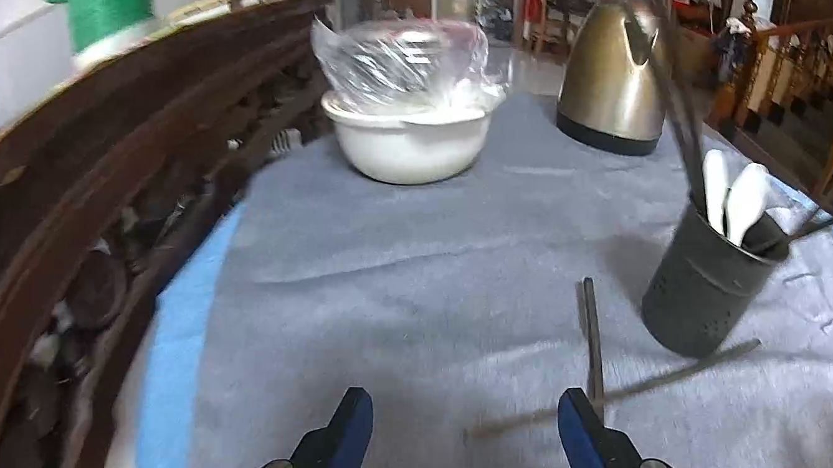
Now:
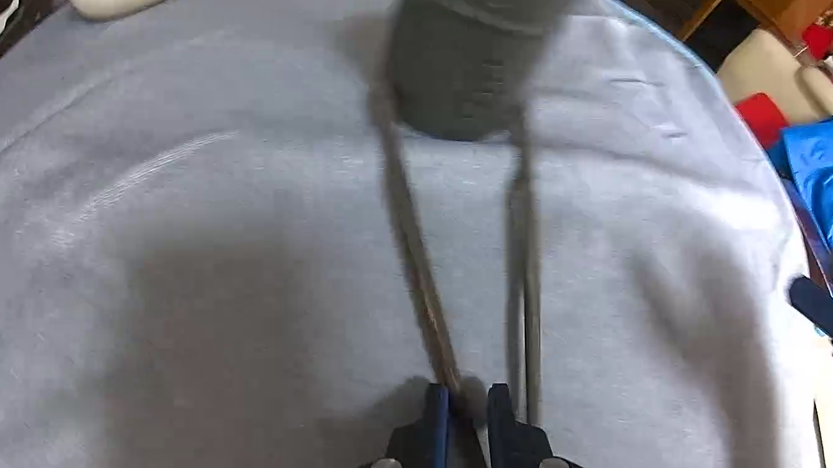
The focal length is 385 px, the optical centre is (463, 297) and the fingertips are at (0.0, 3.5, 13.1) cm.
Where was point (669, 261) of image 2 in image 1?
[817, 434]
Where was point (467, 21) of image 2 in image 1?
[713, 287]
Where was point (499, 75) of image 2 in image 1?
[726, 320]
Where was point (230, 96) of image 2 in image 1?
[543, 305]
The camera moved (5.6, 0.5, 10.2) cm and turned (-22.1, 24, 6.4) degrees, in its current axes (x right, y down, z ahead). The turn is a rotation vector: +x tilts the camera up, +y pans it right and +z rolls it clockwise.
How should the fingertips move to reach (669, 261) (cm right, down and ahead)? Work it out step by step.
In image 1: (817, 434)
Lens distortion: too large to triangulate
Estimated depth ≈ 20.6 cm
Right of the camera ≈ 12.4 cm
Down from the camera ≈ -2.2 cm
From the fingertips = (right, down, depth) − fingertips = (12.4, -2.2, 20.6) − (0.0, 3.5, 13.1) = (12.4, -5.7, 7.5) cm
Would closing now pinch that exact spot? no
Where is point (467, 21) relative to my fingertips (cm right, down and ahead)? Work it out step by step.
In image 1: (713, 287)
Lens distortion: too large to triangulate
Estimated depth ≈ 11.9 cm
Right of the camera ≈ 0.2 cm
Down from the camera ≈ -10.6 cm
From the fingertips = (right, down, depth) − fingertips = (0.2, -10.6, 11.9) − (0.0, 3.5, 13.1) = (0.2, -14.1, -1.2) cm
Would closing now pinch that exact spot? no
